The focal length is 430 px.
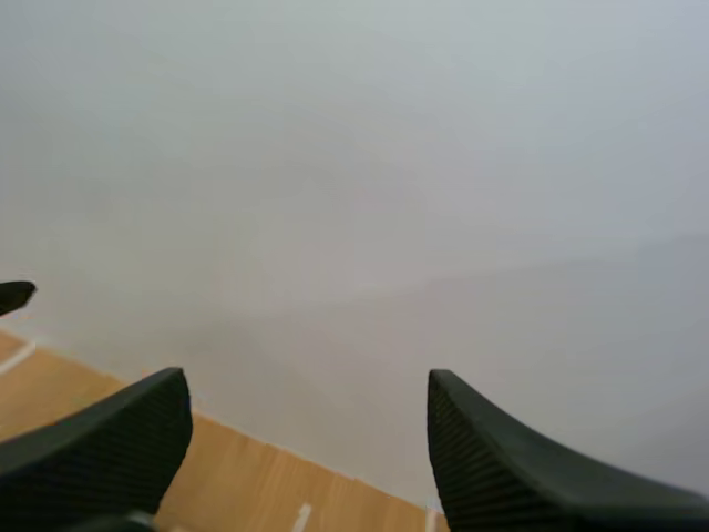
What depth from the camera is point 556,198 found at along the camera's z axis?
334 millimetres

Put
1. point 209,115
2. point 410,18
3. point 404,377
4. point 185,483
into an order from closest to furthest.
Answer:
point 410,18
point 209,115
point 404,377
point 185,483

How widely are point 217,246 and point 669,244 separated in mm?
400

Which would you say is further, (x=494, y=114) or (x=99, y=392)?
(x=99, y=392)

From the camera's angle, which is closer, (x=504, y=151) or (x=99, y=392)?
(x=504, y=151)

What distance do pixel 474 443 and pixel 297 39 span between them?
12.42 inches

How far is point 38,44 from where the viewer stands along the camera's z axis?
361 millimetres

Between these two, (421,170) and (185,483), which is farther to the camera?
(185,483)

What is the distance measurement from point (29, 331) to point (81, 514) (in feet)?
2.106

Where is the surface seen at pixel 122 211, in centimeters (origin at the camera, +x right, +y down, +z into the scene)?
(-24.1, -6.0, 43.8)

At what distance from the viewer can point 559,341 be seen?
0.410m

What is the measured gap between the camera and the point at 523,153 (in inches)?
12.66

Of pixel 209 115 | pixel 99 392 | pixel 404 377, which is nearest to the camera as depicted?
pixel 209 115

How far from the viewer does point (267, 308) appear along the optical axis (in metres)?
0.467

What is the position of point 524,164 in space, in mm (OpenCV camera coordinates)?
(126, -80, 326)

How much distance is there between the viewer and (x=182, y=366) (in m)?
0.547

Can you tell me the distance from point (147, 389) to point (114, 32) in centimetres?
36.0

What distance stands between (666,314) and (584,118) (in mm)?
196

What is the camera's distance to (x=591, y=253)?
13.92 inches

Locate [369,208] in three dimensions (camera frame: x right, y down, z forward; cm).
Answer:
(1.0, -5.3, 37.7)

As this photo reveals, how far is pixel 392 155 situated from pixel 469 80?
79mm

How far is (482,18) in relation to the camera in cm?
28.0

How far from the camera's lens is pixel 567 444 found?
0.481 meters
